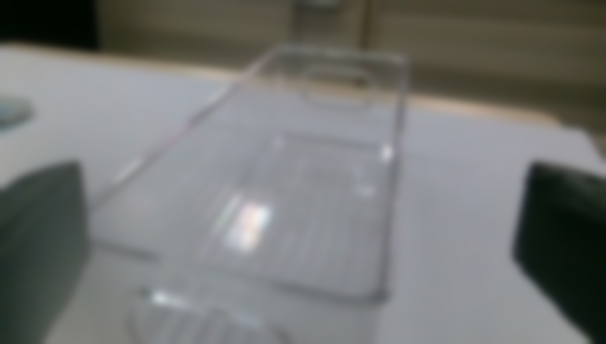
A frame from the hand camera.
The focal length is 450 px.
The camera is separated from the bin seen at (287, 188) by 30.1 centimeters.
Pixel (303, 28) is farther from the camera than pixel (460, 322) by 131.6 centimeters.
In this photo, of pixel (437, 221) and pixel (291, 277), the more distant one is pixel (437, 221).
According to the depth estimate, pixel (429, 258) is 25.0 centimeters from the camera.
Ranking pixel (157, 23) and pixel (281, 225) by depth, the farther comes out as pixel (157, 23).
